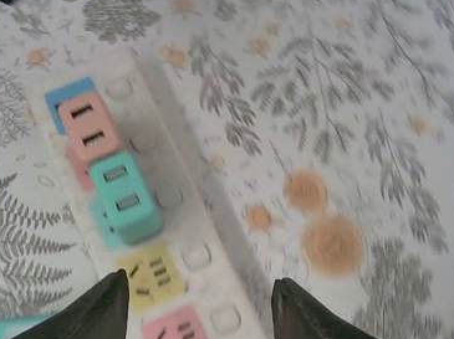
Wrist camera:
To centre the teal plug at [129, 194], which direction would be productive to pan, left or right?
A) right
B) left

B

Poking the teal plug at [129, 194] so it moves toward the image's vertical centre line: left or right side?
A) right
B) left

B

